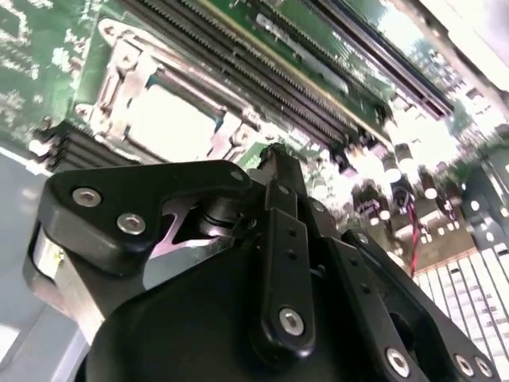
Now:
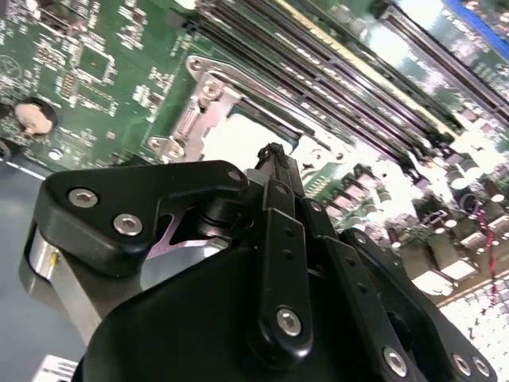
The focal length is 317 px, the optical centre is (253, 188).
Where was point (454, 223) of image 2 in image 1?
[388, 214]
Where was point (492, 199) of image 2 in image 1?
[425, 194]
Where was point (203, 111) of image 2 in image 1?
[123, 80]
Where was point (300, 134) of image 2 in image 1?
[224, 112]
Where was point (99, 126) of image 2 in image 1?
[24, 88]
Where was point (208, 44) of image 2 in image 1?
[119, 7]
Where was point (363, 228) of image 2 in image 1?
hidden
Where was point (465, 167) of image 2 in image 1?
[399, 158]
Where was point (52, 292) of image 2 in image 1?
on the gripper
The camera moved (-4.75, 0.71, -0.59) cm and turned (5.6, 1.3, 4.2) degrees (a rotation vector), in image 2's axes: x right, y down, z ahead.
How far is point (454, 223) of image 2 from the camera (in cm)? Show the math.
Same point in image 1: (388, 214)
Lens distortion: small
With the camera's turn undone = (388, 214) rotated by (-5.6, -1.3, -4.2) degrees = (384, 235)
Shift in x = 384 − 454 = -70 px
Pixels from centre = 384 − 253 = 131 px
Depth = (focal length × move right − pixels from centre × move ahead) / shift = (317 × (-4.75) − 131 × (-0.59)) / (-70) = (-1505.75 − (-77.29)) / (-70) = -1428.46 / (-70) = 20.4 cm
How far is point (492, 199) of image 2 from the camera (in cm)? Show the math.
Same point in image 1: (425, 194)
Lens distortion: small
With the camera's turn undone = (425, 194) rotated by (-5.6, -1.3, -4.2) degrees = (418, 213)
Shift in x = 418 − 492 = -74 px
Pixels from centre = 418 − 253 = 165 px
Depth = (focal length × move right − pixels from centre × move ahead) / shift = (317 × (-4.75) − 165 × (-0.59)) / (-74) = (-1505.75 − (-97.35)) / (-74) = -1408.4 / (-74) = 19.0 cm
